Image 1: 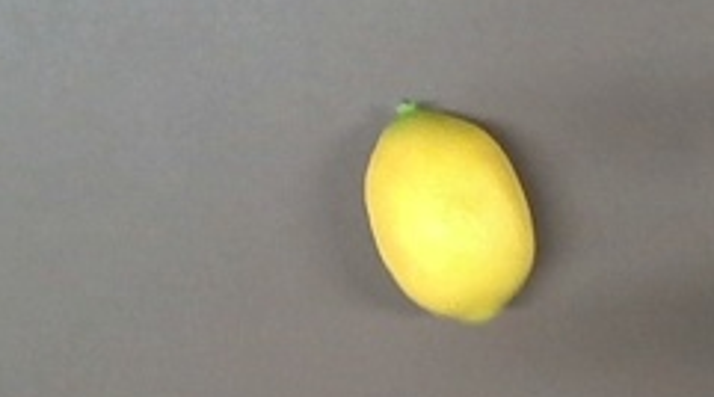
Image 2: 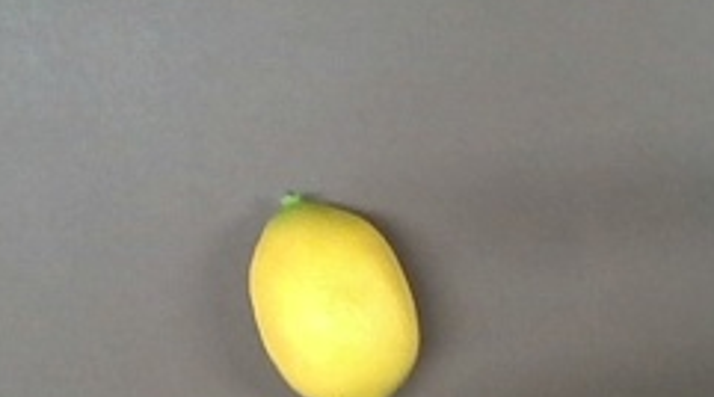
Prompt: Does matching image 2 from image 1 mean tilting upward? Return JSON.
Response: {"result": "yes"}

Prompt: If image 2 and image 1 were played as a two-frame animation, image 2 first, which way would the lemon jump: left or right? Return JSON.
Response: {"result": "right"}

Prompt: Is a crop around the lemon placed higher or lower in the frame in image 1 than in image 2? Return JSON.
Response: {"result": "higher"}

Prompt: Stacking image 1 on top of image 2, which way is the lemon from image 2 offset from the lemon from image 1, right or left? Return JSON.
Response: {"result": "left"}

